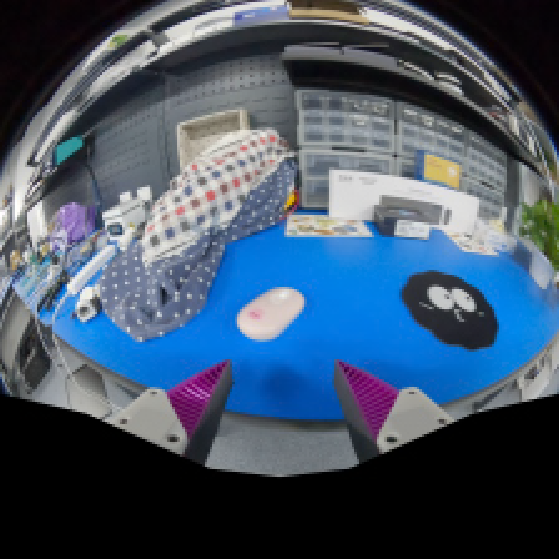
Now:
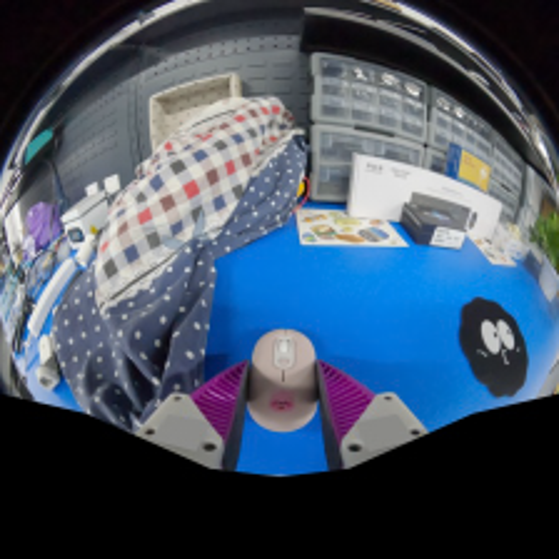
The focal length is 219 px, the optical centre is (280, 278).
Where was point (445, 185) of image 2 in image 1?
[412, 187]
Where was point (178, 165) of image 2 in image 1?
[201, 180]
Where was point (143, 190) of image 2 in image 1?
[178, 195]
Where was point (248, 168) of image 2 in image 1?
[249, 183]
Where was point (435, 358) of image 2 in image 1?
[371, 300]
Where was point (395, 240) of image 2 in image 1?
[362, 233]
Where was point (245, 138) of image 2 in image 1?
[247, 162]
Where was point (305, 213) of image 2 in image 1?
[295, 216]
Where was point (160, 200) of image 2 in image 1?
[190, 201]
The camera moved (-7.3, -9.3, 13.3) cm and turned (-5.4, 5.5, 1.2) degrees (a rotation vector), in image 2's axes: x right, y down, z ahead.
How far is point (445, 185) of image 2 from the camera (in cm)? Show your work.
Same point in image 1: (412, 187)
Lens distortion: too large to triangulate
Estimated depth ≈ 36.7 cm
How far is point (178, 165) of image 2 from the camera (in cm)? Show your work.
Same point in image 1: (201, 180)
Lens distortion: too large to triangulate
Estimated depth ≈ 24.1 cm
